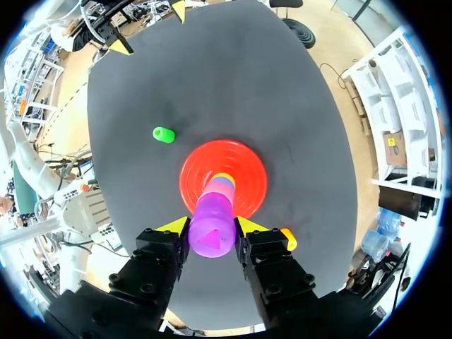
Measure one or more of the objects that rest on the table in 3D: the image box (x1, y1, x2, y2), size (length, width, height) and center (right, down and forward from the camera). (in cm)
- green plastic cylinder: [153, 126, 175, 143], [2.8, 2.5, 5.1], [-11.8, -6.4, 26.8] cm

